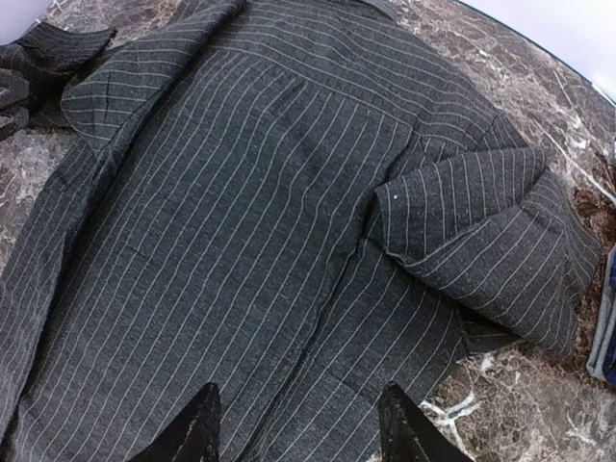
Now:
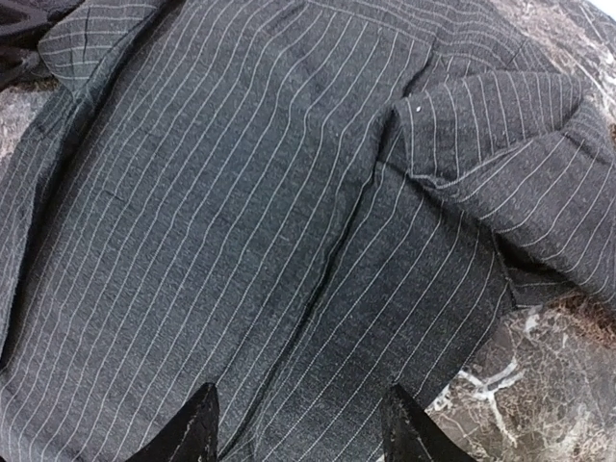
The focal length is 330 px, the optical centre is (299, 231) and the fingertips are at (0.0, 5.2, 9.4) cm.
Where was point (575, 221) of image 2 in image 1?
[520, 287]
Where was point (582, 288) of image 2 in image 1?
[526, 338]
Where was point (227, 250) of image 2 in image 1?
[237, 305]
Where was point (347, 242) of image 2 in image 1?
[335, 301]
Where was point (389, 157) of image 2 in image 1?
[370, 232]
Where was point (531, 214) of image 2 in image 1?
[481, 284]
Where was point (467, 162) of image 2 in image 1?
[433, 239]
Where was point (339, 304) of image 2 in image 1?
[327, 351]
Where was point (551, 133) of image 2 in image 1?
[510, 207]
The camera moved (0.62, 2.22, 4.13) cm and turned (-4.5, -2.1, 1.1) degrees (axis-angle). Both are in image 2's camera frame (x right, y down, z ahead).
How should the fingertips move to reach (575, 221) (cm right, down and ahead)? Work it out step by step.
Same point in image 1: (520, 287)
Lens distortion: too large to triangulate
Depth by eye ≈ 11.7 cm
Right of the camera ≈ 13.0 cm
Down from the camera ≈ -0.5 cm
From the fingertips = (right, down, depth) - fingertips = (13.0, -0.5, 11.7) - (0.0, 5.2, 9.4) = (13.0, -5.7, 2.3) cm
Would closing now pinch that exact spot? no
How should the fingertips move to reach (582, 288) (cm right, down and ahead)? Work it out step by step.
Same point in image 1: (526, 338)
Lens distortion: too large to triangulate
Depth by eye ≈ 11.7 cm
Right of the camera ≈ 13.7 cm
Down from the camera ≈ 2.7 cm
From the fingertips = (right, down, depth) - fingertips = (13.7, 2.7, 11.7) - (0.0, 5.2, 9.4) = (13.7, -2.5, 2.3) cm
Would closing now pinch that exact spot? no
